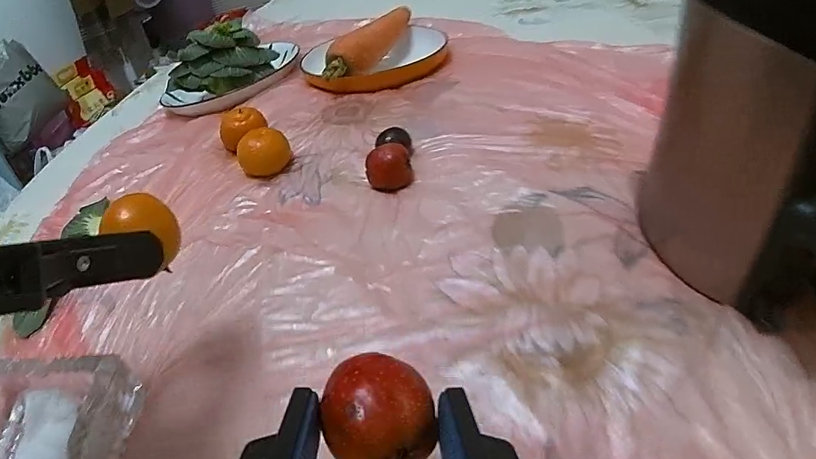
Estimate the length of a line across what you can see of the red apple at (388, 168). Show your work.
Real size ≈ 3.4 cm
Edges: (384, 144), (393, 191)
Size in pixels = √((393 − 384)² + (191 − 144)²) = 48 px
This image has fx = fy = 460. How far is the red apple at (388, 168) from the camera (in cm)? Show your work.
Distance = focal length × real size ÷ size in pixels = 460 × 3.4 ÷ 48 = 32.6 cm
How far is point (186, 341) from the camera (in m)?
0.251
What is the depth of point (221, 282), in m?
0.281
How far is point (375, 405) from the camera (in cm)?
10.6
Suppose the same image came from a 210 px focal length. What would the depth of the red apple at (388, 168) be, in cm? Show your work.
Distance = focal length × real size ÷ size in pixels = 210 × 3.4 ÷ 48 = 14.9 cm
